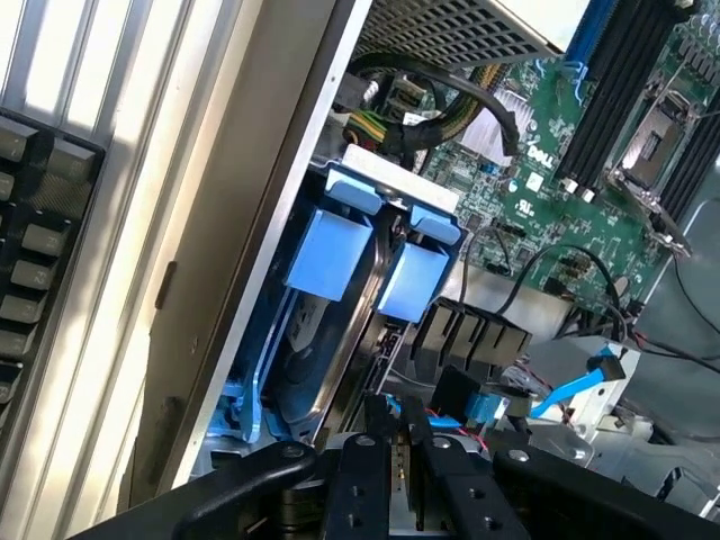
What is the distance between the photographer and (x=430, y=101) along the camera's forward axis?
10.70 inches

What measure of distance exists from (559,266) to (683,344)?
13.2 cm

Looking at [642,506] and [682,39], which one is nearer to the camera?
[642,506]

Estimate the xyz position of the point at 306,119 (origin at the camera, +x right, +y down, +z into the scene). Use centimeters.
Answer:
(-1.3, -3.7, 10.6)

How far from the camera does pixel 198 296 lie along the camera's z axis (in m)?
0.152

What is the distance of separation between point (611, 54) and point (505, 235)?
0.471ft

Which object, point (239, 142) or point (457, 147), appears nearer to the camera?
point (239, 142)

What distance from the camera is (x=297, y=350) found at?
0.619ft

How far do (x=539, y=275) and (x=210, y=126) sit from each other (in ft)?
0.882

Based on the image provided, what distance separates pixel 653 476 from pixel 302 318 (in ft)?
1.023

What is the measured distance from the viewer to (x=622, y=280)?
39.6cm

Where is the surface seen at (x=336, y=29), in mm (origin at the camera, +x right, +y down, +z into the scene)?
(-5, -57, 102)

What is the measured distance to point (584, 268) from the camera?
14.27 inches

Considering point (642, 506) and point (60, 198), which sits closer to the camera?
point (642, 506)

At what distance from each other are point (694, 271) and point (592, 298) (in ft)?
0.305

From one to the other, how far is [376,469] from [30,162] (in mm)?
215

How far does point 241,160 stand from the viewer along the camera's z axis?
156 millimetres

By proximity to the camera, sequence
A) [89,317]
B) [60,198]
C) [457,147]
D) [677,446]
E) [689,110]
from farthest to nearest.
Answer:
[689,110] → [677,446] → [457,147] → [89,317] → [60,198]

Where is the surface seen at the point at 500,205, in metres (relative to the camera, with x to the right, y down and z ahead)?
(0.102, -0.050, 0.320)

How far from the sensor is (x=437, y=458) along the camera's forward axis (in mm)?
93

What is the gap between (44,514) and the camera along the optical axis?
29.3cm

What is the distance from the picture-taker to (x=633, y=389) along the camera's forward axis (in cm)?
39.8

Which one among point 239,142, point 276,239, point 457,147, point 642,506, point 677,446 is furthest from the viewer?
point 677,446
